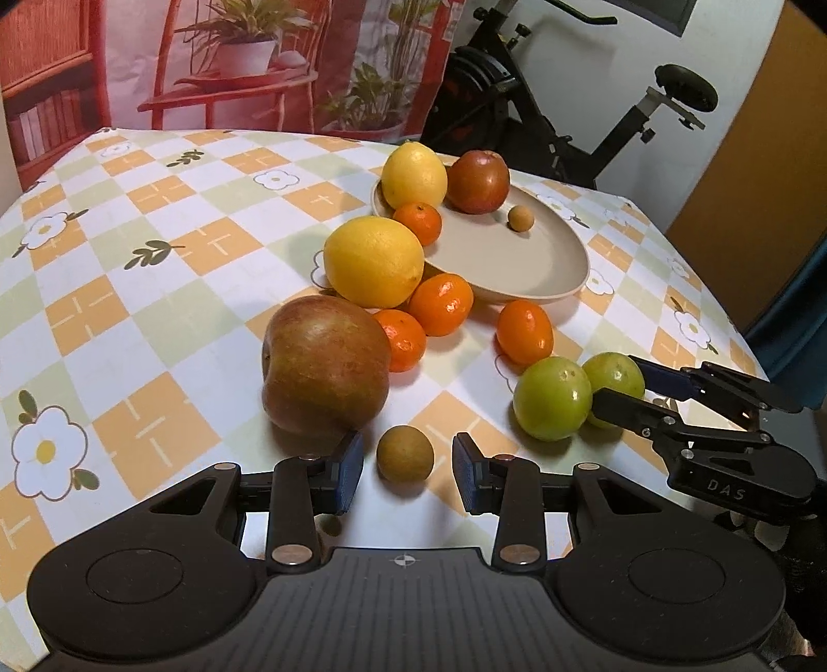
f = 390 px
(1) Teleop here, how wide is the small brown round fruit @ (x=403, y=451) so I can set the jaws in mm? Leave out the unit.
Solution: 26
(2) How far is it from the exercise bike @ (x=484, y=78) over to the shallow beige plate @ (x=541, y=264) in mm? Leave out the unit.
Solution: 1112
